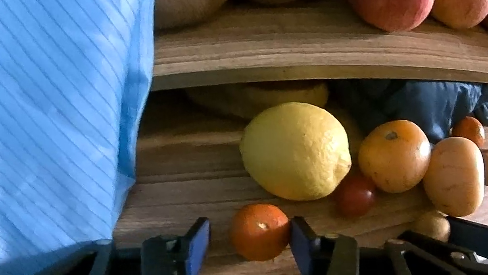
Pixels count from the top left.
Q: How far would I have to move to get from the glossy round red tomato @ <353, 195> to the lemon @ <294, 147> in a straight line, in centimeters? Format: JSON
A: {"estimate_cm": 5.0}
